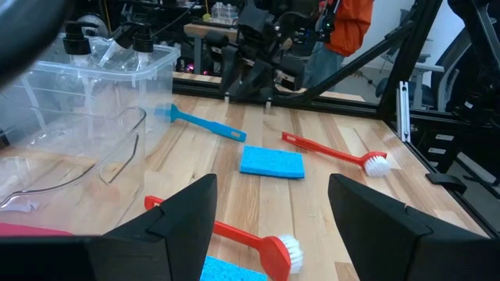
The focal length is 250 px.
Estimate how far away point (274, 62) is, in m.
0.423
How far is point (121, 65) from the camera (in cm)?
34.7
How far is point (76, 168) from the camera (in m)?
0.360
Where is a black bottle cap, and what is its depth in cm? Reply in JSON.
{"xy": [76, 45], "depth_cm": 30.4}
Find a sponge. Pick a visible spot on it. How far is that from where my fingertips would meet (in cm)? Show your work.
Where the fingertips would meet: pixel (275, 186), depth: about 11.0 cm
Sponge: pixel (266, 162), depth: about 40.8 cm
Ahead = object depth - fingertip depth = 40.8 - 11.0 = 29.8 cm
Right of the fingertips: about 1.4 cm
Down from the fingertips: about 1.3 cm
Total distance = sqrt(ahead^2 + right^2 + down^2) = sqrt(29.8^2 + 1.4^2 + 1.3^2) = 29.9 cm
